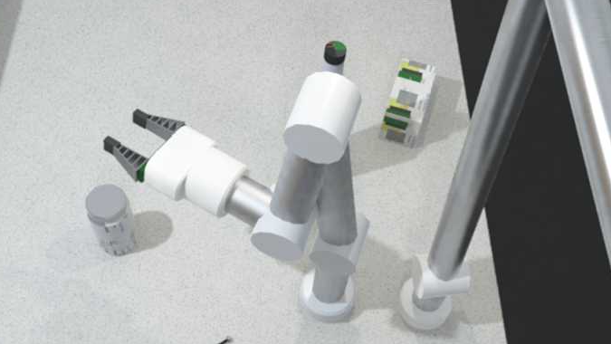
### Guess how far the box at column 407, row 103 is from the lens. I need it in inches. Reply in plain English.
Its depth is about 47.9 inches.

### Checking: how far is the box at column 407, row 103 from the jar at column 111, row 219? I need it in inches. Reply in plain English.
That's roughly 20.6 inches.

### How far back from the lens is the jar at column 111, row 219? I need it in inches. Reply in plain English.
The depth is 40.4 inches.

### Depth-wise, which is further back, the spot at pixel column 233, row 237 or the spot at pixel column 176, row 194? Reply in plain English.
Looks like the spot at pixel column 233, row 237.

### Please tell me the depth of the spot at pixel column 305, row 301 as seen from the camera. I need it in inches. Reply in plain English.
Looks like 42.1 inches.

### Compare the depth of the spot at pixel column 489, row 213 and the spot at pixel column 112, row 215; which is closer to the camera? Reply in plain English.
The nearer one is the spot at pixel column 112, row 215.

